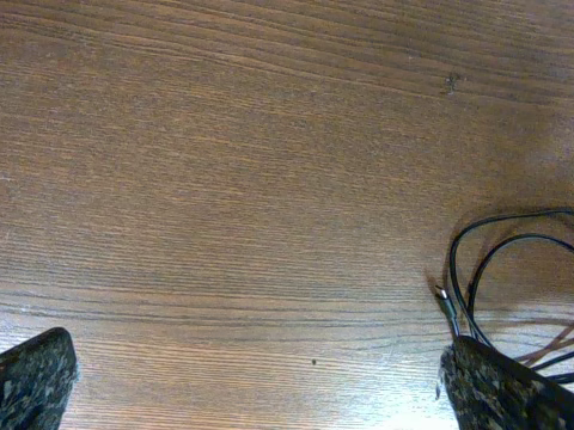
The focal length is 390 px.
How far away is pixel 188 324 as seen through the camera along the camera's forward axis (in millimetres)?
244

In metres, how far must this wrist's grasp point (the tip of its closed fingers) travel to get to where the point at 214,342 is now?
0.165

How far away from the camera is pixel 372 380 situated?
0.878ft

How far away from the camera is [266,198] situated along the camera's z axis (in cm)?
24.0

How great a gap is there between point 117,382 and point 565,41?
14.18 inches

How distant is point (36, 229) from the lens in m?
0.222

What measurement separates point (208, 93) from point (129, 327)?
152 mm

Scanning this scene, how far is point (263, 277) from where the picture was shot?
0.247m

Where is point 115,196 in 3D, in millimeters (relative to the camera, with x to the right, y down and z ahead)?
(-102, -11, 227)

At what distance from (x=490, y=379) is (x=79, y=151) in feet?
0.740

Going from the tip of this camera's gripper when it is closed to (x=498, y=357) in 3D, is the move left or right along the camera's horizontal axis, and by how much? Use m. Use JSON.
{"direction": "right", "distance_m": 0.049}

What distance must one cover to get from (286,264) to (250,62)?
0.125 metres

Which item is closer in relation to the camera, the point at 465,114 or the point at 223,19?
the point at 223,19

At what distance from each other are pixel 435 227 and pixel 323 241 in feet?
0.248

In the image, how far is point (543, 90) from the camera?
0.843 ft

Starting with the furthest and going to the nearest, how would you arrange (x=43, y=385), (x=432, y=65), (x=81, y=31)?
(x=432, y=65) → (x=81, y=31) → (x=43, y=385)

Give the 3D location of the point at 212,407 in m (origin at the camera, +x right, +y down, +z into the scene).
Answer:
(-0.050, 0.128, 0.254)

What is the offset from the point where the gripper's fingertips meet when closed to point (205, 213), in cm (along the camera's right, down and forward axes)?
(-4.5, -3.5, 14.1)

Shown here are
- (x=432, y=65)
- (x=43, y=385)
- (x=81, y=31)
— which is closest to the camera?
(x=43, y=385)

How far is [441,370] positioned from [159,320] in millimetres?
196

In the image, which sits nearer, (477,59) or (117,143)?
(117,143)

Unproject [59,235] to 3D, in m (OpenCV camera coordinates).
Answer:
(-0.136, 0.012, 0.225)

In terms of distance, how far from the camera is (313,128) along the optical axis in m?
0.238

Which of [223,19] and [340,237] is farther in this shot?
[340,237]

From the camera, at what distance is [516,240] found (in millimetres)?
269

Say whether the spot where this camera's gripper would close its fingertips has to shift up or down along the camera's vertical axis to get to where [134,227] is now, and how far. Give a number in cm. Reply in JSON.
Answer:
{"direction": "up", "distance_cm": 2.6}

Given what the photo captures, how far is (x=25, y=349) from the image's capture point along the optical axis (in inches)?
3.00
